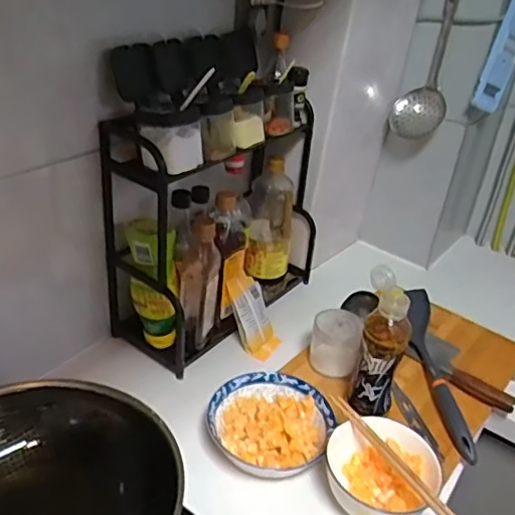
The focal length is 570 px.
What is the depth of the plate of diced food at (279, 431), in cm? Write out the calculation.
Edges: (206, 423), (336, 423)
Real size: about 18.8 cm
Size in pixels = 336 - 206 = 130 px
Distance from the camera = focal length * real size / size in pixels = 570 * 18.8 / 130 = 82.4 cm
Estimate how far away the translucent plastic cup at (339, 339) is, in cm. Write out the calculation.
Edges: (335, 308), (335, 378)
Real size: about 11.7 cm
Size in pixels = 378 - 308 = 70 px
Distance from the camera = focal length * real size / size in pixels = 570 * 11.7 / 70 = 95.3 cm
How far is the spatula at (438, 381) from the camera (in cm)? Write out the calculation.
Edges: (413, 288), (468, 464)
Real size: about 30.8 cm
Size in pixels = sqrt((468 - 413)^2 + (464 - 288)^2) = 184 px
Distance from the camera = focal length * real size / size in pixels = 570 * 30.8 / 184 = 95.4 cm
